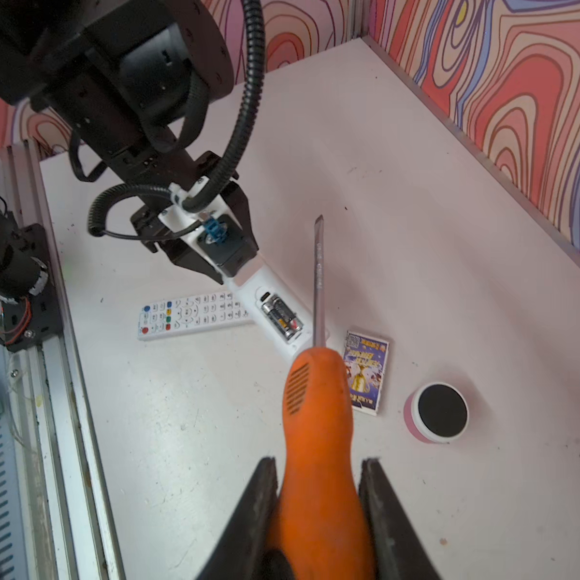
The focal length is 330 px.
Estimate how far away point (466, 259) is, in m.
0.500
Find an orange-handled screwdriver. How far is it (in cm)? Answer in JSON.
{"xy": [317, 530], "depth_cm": 6.6}
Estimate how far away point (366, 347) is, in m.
0.428
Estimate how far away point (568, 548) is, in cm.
35.4
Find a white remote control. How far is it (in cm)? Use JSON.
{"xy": [172, 317], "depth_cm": 45.7}
